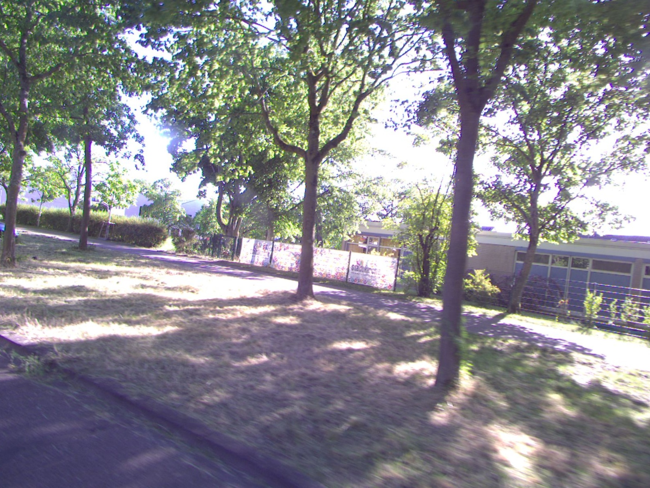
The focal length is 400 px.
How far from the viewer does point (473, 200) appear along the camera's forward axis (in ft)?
14.9

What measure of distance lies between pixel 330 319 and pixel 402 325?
1707mm

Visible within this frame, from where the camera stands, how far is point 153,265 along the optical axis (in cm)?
1558

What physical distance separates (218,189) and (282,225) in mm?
5598

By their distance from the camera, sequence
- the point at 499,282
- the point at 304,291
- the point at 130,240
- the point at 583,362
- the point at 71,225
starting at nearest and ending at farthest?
the point at 583,362, the point at 304,291, the point at 499,282, the point at 130,240, the point at 71,225

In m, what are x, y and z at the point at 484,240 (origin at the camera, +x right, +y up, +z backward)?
(8.91, 0.16, -21.94)

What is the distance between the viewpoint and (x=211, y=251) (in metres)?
27.3

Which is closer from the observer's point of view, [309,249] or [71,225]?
[309,249]

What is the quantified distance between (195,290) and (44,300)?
4061mm

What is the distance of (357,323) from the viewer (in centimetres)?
856

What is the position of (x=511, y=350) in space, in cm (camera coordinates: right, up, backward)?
(379, -209, -794)

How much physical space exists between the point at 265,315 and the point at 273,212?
1420 cm

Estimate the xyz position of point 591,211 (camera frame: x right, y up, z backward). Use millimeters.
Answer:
(10632, 1255, -15575)

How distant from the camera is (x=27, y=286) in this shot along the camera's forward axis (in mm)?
8072

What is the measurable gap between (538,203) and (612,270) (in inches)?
314

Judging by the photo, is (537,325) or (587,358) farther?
(537,325)

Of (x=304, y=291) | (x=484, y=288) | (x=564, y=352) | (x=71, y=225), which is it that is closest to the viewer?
(x=564, y=352)

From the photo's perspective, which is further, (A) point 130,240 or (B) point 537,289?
(A) point 130,240

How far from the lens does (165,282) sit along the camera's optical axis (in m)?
11.2

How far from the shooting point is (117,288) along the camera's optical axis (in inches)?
356

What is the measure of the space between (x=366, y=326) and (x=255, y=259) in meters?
15.0

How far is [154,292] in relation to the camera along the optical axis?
9.46 m

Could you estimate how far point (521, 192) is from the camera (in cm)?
1471
